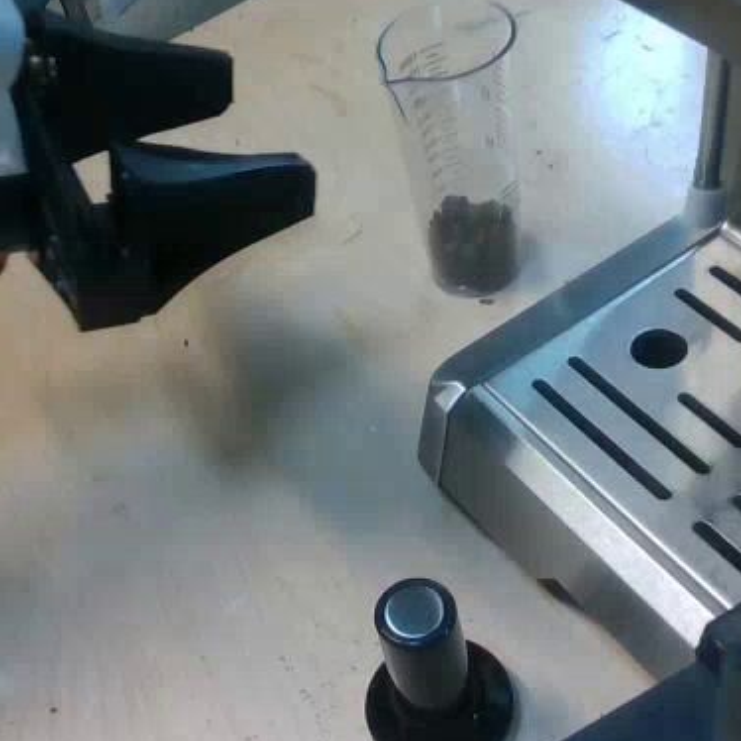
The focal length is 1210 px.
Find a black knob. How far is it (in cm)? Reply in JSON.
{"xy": [440, 708], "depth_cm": 38.7}
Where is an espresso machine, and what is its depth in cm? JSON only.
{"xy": [700, 440], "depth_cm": 38.9}
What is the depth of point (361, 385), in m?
0.508
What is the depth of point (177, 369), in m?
0.536
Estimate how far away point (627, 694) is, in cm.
40.1
